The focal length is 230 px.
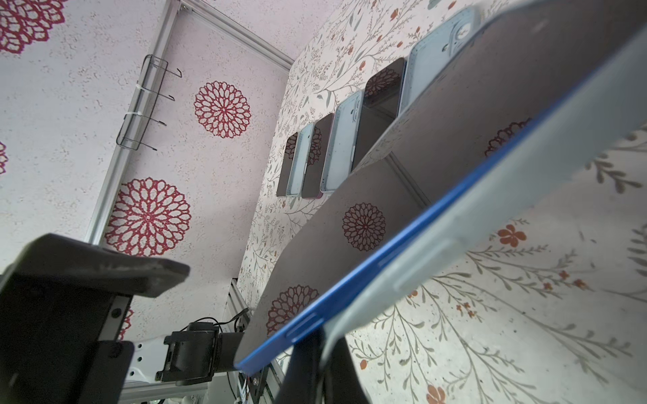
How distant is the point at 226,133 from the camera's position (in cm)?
74.4

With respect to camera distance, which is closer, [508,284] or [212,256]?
[508,284]

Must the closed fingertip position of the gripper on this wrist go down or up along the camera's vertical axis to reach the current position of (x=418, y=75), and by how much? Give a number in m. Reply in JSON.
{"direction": "up", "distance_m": 0.183}

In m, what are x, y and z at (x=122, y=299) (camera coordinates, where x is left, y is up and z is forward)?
(0.127, -0.061, 0.144)

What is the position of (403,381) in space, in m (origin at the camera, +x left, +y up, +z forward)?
(-0.070, -0.145, 0.191)

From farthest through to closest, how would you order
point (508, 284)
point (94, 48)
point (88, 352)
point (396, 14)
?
point (94, 48)
point (396, 14)
point (508, 284)
point (88, 352)

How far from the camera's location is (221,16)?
70.2cm

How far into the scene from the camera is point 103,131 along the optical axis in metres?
0.587

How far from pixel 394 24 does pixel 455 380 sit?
394 mm

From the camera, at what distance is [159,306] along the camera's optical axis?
25.84 inches

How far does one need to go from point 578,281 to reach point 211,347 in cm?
48.7

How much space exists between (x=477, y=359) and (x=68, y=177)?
0.845 meters

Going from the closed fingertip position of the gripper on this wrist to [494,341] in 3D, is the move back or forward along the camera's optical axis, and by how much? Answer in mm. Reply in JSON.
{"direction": "forward", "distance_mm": 52}

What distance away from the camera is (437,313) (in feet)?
0.593

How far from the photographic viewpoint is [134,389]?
60.8 centimetres

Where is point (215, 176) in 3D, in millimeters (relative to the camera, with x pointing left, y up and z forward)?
(339, 63, 729)

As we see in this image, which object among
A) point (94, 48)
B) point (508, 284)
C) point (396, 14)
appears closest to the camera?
point (508, 284)

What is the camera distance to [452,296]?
0.572 ft

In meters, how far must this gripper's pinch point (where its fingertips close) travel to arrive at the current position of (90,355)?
0.130

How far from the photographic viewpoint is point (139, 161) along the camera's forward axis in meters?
0.627

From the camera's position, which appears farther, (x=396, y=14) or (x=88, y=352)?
(x=396, y=14)

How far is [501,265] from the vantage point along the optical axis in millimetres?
154

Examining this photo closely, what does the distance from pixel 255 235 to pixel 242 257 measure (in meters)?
0.173

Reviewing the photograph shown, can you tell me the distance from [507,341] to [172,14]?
937 millimetres

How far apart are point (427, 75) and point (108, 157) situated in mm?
758

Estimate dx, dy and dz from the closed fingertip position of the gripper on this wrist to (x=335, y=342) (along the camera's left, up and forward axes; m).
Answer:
(-0.004, 0.005, -0.019)

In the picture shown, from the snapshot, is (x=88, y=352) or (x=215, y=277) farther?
(x=215, y=277)
